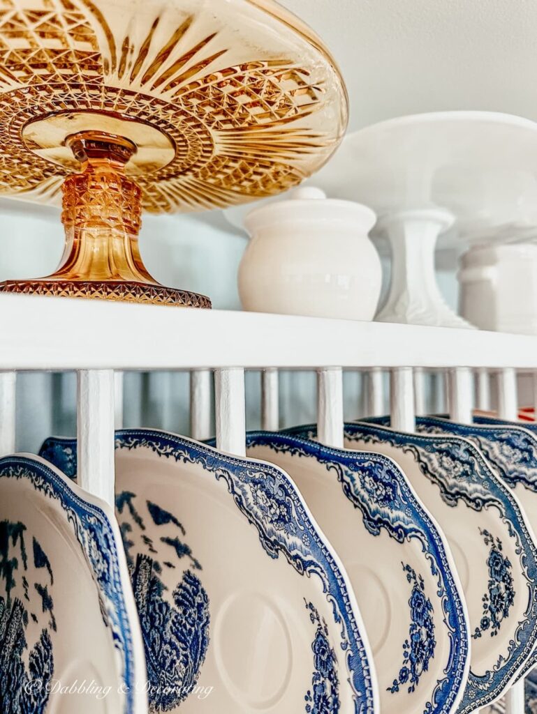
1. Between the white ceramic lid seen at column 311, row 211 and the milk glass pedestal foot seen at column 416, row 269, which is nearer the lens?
the white ceramic lid
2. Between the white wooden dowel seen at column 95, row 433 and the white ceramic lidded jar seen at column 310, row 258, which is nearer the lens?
the white wooden dowel
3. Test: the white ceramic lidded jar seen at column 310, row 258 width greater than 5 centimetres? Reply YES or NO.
YES
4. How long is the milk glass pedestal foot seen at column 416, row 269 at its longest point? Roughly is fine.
11 centimetres
